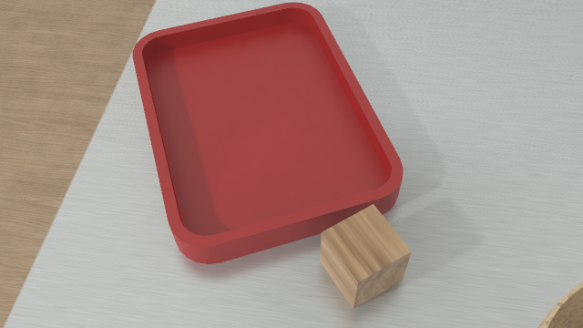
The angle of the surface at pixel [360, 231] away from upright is 90°.
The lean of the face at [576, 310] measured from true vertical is 6°.
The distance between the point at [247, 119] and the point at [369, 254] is 12.7 cm.
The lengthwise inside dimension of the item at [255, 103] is 16.0 cm.
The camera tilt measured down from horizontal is 53°.
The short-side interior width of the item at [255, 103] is 11.8 cm.
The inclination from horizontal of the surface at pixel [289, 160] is 0°.
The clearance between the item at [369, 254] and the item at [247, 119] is 0.9 cm.
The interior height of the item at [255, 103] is 1.3 cm.
